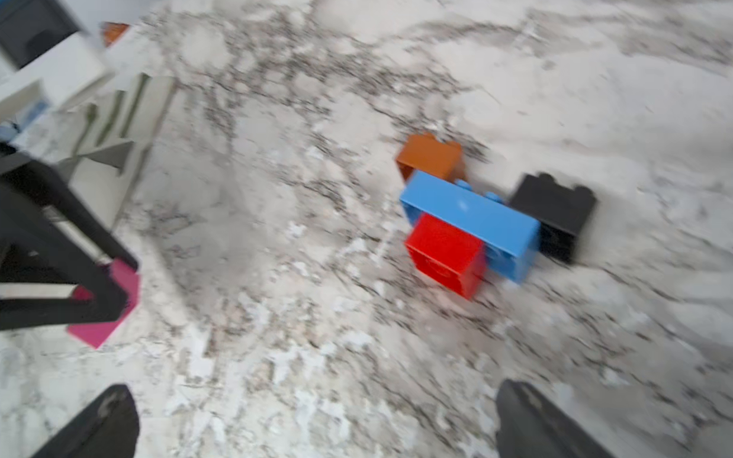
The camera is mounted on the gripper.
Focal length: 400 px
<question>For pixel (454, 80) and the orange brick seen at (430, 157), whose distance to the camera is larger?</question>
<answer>pixel (454, 80)</answer>
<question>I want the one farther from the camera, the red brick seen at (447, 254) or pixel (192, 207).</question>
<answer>pixel (192, 207)</answer>
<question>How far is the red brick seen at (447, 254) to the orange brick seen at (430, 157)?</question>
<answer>about 5.4 cm</answer>
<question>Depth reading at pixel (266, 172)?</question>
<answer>about 29.6 cm</answer>
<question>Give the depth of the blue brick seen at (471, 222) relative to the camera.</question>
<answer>about 19.7 cm</answer>
